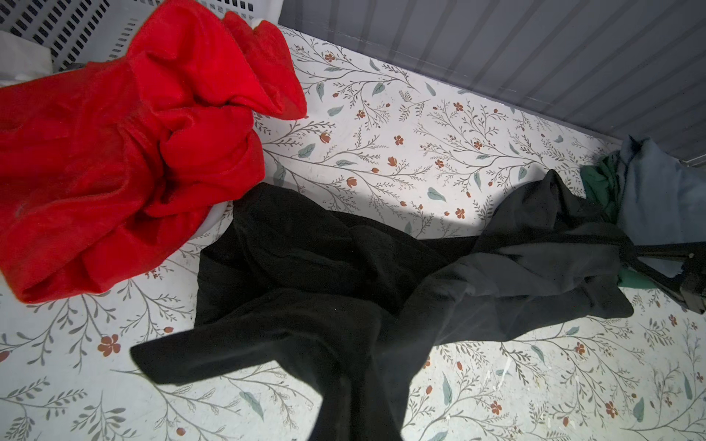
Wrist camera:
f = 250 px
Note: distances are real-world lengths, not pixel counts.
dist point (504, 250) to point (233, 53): 0.344 metres.
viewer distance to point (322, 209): 0.295 metres.
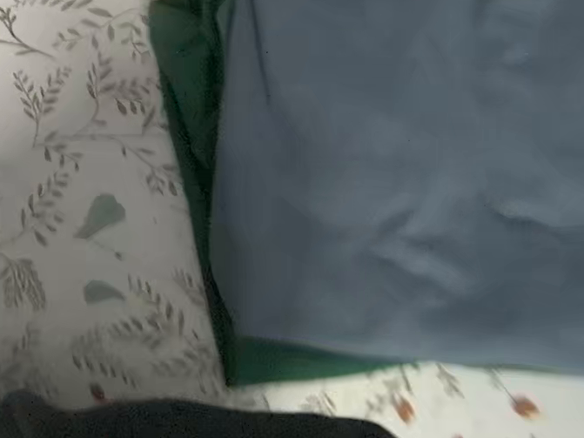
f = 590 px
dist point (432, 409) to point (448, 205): 0.100 metres.
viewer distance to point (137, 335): 0.316 metres.
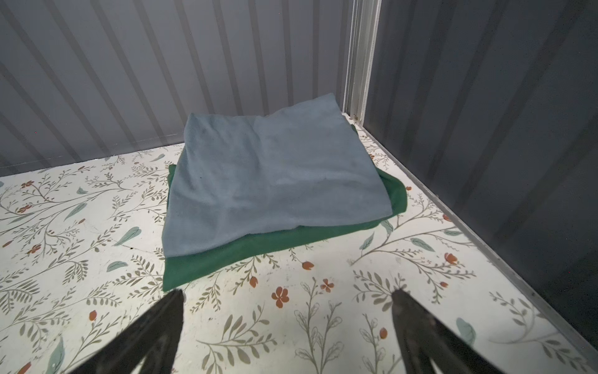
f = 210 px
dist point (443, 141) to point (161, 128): 0.502 metres.
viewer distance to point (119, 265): 0.237 metres.
